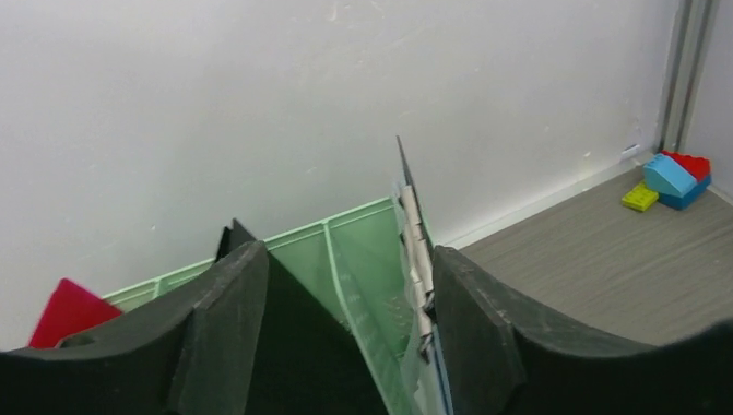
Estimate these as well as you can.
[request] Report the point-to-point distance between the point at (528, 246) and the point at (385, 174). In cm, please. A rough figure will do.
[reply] Roughly 23 centimeters.
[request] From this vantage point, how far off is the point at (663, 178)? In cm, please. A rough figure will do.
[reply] Roughly 63 centimeters.
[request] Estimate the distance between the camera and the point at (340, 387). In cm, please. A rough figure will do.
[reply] Roughly 46 centimeters.
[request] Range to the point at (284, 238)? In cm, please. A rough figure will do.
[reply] Roughly 42 centimeters.
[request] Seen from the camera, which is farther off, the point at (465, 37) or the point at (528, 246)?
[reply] The point at (528, 246).
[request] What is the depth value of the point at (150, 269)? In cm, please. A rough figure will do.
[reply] Roughly 58 centimeters.
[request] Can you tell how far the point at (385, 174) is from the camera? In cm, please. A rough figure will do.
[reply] Roughly 60 centimeters.
